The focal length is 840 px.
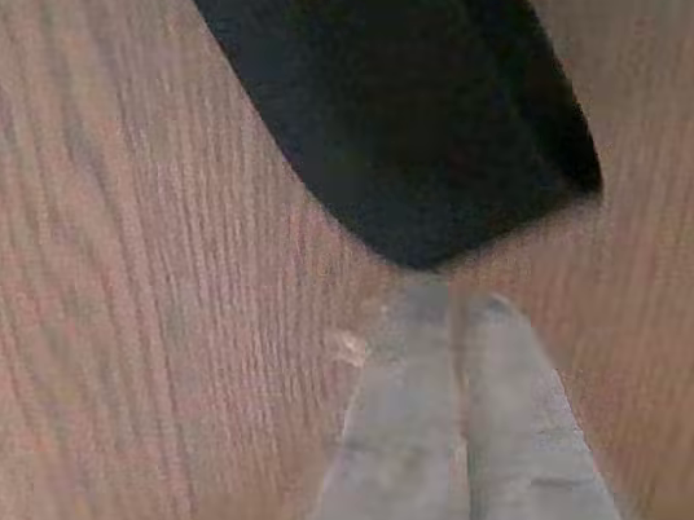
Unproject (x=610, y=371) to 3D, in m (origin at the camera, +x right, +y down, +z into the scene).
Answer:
(0.083, 0.036, 0.261)

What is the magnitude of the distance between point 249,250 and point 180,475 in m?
0.078

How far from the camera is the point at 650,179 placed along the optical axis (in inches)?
9.03

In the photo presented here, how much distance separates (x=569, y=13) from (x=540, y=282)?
0.074 metres

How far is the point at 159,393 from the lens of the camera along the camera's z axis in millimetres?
233

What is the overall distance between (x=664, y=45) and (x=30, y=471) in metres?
0.205

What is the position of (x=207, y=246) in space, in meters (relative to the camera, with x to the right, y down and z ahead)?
(-0.035, -0.003, 0.214)

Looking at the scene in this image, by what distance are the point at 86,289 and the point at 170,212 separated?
0.098 feet

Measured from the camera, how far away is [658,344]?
26.0 centimetres

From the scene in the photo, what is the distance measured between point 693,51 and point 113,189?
14.6 centimetres

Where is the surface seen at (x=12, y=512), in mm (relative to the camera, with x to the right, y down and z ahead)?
(-99, 75, 243)

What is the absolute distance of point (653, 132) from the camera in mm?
222

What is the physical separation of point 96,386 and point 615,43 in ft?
0.525

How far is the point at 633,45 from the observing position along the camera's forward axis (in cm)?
21.0

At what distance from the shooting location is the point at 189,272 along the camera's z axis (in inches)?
8.52

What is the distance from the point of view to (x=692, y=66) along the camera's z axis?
8.46 inches

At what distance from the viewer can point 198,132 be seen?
0.200 meters

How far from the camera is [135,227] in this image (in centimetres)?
20.8
